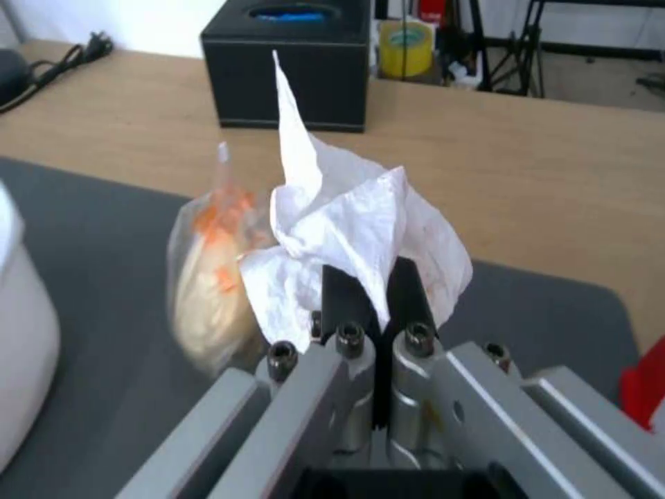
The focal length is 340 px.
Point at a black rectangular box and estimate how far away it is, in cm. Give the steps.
Position in the image: (319, 39)
Opposite edges: (207, 65), (367, 65)
Size in pixels = 367 - 207 = 160 px
Physical size ≈ 20.2 cm
Distance from the camera = focal length · physical size / size in pixels = 340 · 20.2 / 160 = 42.9 cm
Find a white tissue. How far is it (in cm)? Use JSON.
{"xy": [347, 213], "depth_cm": 12.6}
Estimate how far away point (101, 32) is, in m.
0.637
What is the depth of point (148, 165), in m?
0.435
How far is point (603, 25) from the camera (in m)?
2.260
